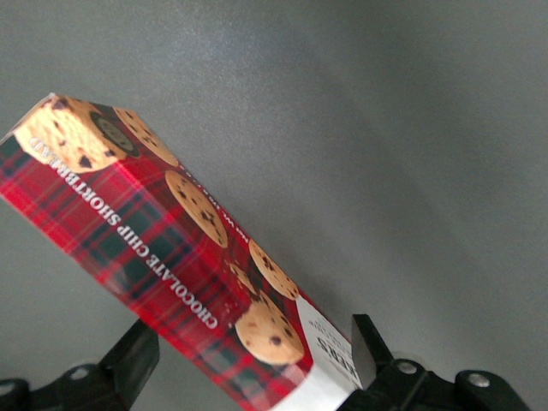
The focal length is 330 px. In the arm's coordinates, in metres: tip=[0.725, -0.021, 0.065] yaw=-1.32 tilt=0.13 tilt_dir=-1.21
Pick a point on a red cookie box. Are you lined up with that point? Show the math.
Red cookie box: at (171, 257)
Spot straight below the gripper: (251, 316)
Error right in the image ≈ -0.030 m
Error up in the image ≈ 0.042 m
Image right, in the arm's axes = (cos(yaw), sin(yaw)) = (cos(-1.32), sin(-1.32)) = (0.248, -0.969)
Image up, in the arm's axes = (-sin(yaw), cos(yaw)) = (0.969, 0.248)
Move = error right × image right + error up × image up = -0.030 × (0.248, -0.969) + 0.042 × (0.969, 0.248) = (0.033, 0.039) m
Goal = tip + move = (0.725, -0.021) + (0.033, 0.039) = (0.758, 0.018) m
Distance to move = √(0.033² + 0.039²) = 0.051 m
Lined up (within 0.02 m)? 0.051 ≥ 0.02, so no
